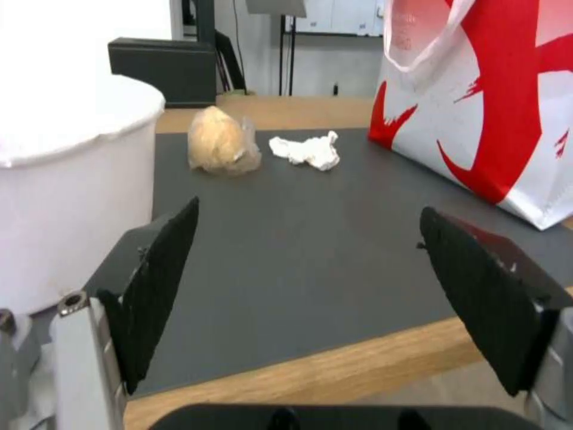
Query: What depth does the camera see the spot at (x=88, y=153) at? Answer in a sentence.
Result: It's 17.8cm away.
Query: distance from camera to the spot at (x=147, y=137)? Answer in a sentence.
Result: I'd say 23.3cm.
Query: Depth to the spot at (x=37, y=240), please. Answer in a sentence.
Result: I'd estimate 17.4cm.
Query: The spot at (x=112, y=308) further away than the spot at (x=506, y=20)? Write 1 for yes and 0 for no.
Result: 0
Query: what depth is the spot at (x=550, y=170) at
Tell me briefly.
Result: 31.0cm or so.
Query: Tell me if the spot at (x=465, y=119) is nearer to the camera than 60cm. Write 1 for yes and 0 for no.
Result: 1
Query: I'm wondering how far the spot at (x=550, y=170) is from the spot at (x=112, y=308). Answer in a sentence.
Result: They're about 41.1cm apart.
